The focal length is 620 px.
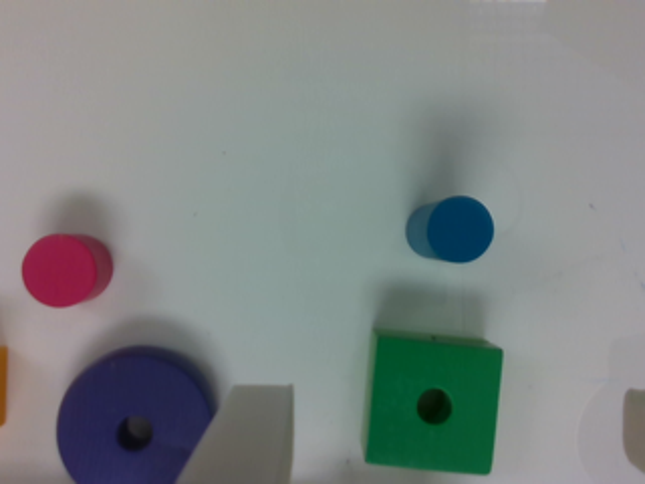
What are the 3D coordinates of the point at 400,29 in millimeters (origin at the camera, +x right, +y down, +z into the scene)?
(39, -109, 320)

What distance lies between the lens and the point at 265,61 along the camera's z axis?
0.319 meters

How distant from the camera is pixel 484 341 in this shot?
315mm

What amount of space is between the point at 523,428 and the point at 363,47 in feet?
0.703

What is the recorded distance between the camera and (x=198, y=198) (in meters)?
0.319

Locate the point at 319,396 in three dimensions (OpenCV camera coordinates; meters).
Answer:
(-0.002, 0.081, 0.322)

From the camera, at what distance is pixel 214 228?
0.320m

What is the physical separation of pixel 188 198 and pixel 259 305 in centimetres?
6.6

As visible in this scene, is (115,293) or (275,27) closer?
(115,293)

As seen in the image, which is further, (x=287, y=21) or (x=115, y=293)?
(x=287, y=21)

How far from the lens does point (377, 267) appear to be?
32.2cm

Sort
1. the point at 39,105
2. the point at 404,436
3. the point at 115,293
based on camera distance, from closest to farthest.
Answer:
the point at 115,293
the point at 404,436
the point at 39,105

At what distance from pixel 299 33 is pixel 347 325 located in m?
0.153

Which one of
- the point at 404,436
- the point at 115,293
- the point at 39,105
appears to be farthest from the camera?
the point at 39,105

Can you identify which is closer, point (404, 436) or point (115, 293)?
point (115, 293)

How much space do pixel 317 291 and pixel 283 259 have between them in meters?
0.025

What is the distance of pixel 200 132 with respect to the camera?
0.319 m

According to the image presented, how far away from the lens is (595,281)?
32.5 centimetres

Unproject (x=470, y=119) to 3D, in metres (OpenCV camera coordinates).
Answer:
(0.076, -0.063, 0.322)

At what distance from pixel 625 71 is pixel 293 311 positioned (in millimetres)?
213

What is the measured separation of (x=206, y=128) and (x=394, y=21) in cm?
11.1

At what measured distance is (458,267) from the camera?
0.323 meters

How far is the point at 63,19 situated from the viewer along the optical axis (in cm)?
31.6
